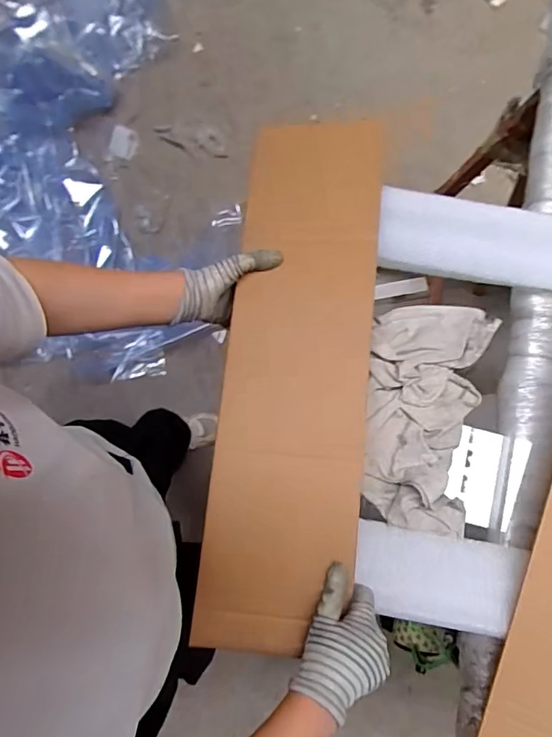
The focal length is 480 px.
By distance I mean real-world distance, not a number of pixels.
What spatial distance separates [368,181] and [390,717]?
137.5cm

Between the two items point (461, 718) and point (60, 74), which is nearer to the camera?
point (461, 718)

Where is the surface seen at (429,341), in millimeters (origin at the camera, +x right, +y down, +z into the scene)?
(189, -33, 588)

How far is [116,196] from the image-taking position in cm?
166.4

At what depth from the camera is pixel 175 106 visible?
1.697m

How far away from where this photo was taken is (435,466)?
0.556 meters

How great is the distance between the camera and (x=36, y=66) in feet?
5.196

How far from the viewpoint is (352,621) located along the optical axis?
467 mm

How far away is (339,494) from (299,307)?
231mm

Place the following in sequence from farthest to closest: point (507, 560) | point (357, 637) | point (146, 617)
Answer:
point (507, 560) → point (357, 637) → point (146, 617)

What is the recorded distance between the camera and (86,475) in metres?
0.353

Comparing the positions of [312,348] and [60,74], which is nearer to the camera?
[312,348]

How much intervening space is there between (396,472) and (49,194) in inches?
58.79

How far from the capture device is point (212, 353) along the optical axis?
1490 millimetres

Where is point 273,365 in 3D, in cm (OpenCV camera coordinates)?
(-0.2, -0.4, 59.6)

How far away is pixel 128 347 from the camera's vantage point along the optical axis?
1501 mm

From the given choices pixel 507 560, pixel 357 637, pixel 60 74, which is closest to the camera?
pixel 357 637

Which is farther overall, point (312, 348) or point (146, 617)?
point (312, 348)

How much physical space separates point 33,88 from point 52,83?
7.1 centimetres

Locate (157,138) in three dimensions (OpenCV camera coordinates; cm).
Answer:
(-40.1, -77.8, 168.2)

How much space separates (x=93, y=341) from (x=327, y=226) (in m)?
1.105

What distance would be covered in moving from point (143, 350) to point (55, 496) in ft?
4.032

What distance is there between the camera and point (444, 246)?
61.8 cm
